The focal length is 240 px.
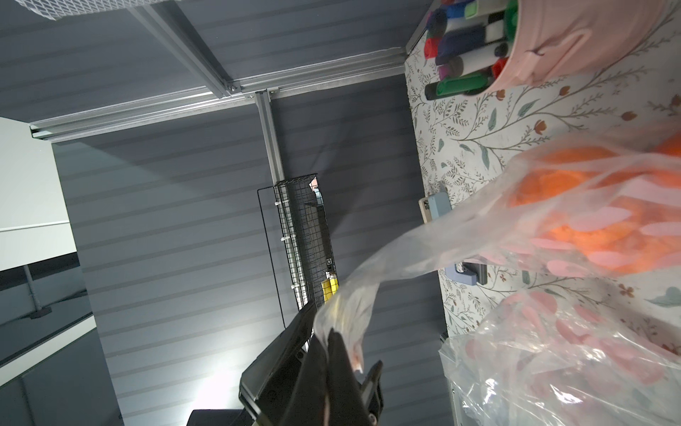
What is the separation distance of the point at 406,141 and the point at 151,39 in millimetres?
579

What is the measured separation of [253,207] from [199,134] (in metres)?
0.228

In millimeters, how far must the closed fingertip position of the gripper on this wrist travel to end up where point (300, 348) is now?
134

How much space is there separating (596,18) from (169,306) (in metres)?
0.876

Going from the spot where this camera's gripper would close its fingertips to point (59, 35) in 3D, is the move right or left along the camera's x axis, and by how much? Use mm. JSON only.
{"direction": "left", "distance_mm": 416}

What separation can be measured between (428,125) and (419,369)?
63.8 centimetres

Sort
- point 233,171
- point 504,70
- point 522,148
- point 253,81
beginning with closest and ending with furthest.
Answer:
point 504,70 → point 522,148 → point 253,81 → point 233,171

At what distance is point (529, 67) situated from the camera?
0.179 m

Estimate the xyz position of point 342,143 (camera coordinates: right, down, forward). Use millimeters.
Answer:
(34, -166, 646)

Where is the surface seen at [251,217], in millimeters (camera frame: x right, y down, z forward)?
(-214, 20, 649)

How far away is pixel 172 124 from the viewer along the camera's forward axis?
0.625 m

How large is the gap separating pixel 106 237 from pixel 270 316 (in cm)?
47.8

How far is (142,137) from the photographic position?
62.4cm

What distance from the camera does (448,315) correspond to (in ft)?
2.035

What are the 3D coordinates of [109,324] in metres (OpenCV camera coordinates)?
(-0.600, 0.292, 0.648)

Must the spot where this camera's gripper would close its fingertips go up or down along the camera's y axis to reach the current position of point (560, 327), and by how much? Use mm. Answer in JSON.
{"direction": "down", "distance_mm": 63}

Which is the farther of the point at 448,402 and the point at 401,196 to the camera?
the point at 448,402

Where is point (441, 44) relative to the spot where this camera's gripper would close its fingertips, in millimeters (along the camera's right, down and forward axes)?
(95, -183, 110)

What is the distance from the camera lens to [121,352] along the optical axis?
2.146 feet

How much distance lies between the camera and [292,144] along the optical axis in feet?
2.099

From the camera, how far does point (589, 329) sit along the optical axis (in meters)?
0.235

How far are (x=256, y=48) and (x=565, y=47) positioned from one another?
50.4cm

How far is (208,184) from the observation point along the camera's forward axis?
639mm

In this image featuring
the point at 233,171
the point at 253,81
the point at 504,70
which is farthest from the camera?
the point at 233,171

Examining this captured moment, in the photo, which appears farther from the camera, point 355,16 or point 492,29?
point 355,16

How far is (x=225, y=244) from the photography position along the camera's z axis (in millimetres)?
650

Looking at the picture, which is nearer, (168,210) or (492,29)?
(492,29)
